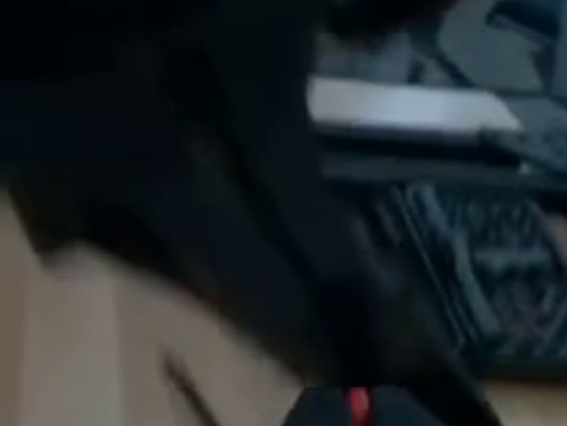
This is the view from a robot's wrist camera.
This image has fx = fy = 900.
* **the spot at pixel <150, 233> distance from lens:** 0.170m
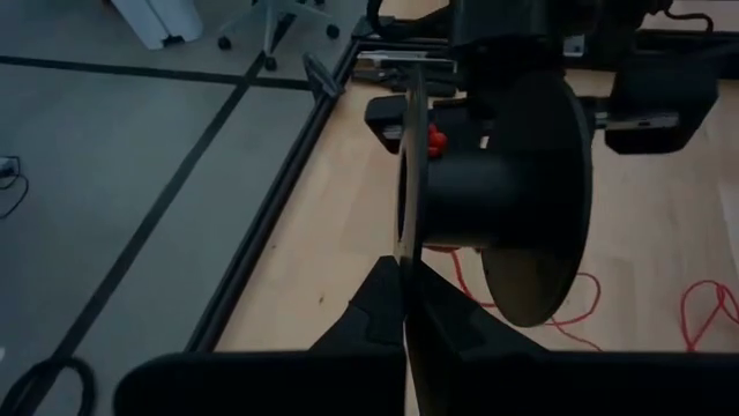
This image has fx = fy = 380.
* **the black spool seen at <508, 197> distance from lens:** 0.111m
